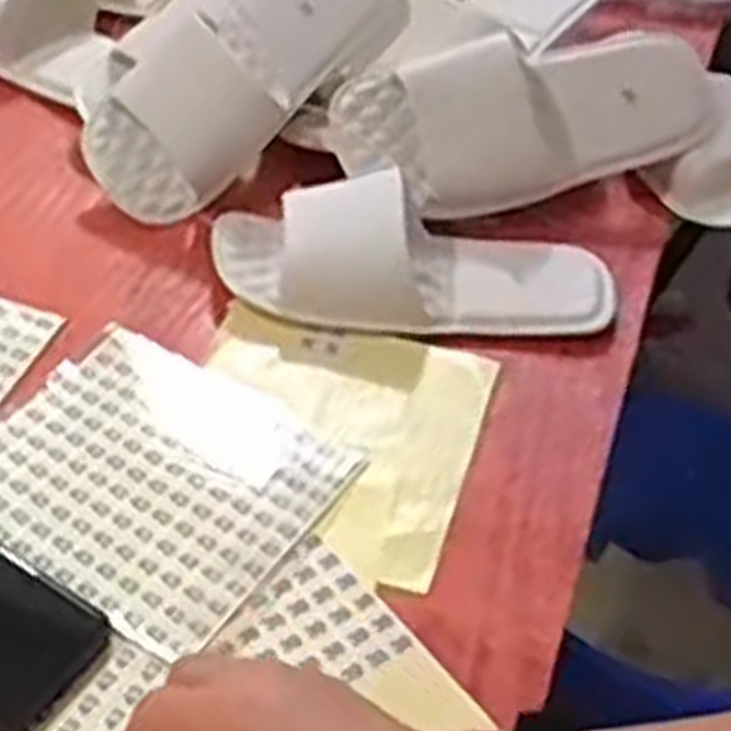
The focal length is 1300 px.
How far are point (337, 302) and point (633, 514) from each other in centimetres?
46.5

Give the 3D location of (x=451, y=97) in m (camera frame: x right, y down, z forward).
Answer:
(0.051, -0.163, 0.800)

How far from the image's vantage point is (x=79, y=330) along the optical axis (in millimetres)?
736

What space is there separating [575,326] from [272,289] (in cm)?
17.6

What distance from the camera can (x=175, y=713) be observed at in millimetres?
484

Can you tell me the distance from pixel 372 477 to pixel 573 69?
313 millimetres

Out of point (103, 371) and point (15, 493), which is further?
point (103, 371)

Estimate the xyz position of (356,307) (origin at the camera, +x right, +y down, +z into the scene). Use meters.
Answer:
(-0.006, -0.033, 0.746)

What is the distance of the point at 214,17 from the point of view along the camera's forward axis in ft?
2.78

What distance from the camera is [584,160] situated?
32.96 inches

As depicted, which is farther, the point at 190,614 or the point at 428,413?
the point at 428,413

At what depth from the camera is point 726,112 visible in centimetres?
85.0

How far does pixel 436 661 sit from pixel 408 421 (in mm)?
152

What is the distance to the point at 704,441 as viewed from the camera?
1.08 meters

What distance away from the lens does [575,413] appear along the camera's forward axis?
715 millimetres

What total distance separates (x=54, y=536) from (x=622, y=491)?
60.6cm

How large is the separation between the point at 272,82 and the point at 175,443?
27.4 cm

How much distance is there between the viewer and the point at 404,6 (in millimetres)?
868

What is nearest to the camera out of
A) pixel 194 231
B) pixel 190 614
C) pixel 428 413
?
pixel 190 614

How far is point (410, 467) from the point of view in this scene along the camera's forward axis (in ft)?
2.23

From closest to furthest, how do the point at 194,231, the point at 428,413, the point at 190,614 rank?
the point at 190,614, the point at 428,413, the point at 194,231

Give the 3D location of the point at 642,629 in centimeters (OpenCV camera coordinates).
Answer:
(23.2, 22.3, 111.4)
